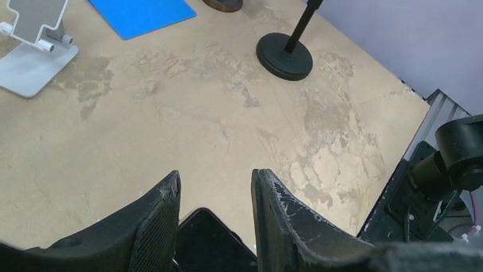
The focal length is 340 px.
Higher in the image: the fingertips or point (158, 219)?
In the image, the fingertips appear higher than point (158, 219).

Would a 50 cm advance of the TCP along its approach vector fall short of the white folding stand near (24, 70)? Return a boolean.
false

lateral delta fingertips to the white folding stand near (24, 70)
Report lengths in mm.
Estimate: 273 mm to the left.

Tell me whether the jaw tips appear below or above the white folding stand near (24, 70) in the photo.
In the photo, the jaw tips are below the white folding stand near (24, 70).

